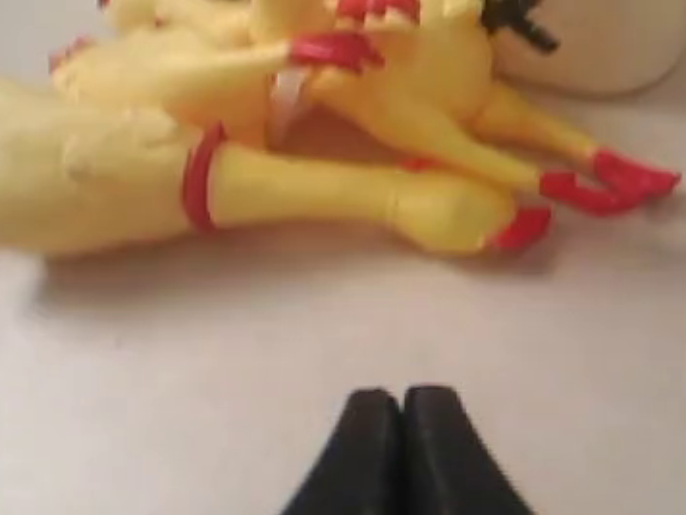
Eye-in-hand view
Operator: If the red feet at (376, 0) were pushed sideways until it fit snugly against the yellow rubber chicken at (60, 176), which way would it travel in the photo, left or right?
Robot: left
Operator: Would shifting the yellow rubber chicken to the left, in the camera's view, reduce its clearance from the red feet?
Robot: no
